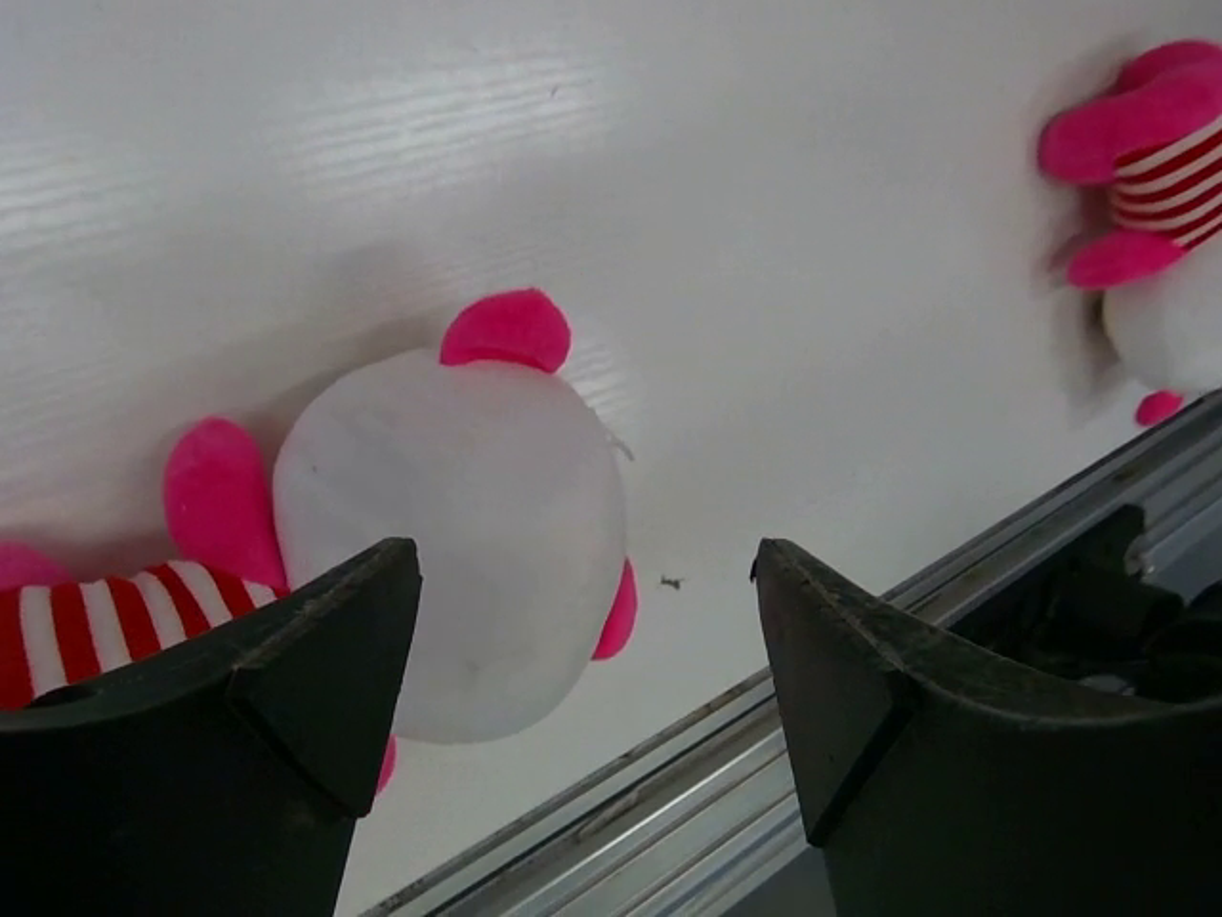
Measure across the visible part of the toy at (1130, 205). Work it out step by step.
Real span ≈ 16.7 cm
Endpoints: (1130, 62), (1130, 367)
Apparent span = 367 - 62 = 305 px
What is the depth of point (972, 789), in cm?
6.2
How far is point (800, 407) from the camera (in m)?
0.347
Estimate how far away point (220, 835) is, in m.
0.076
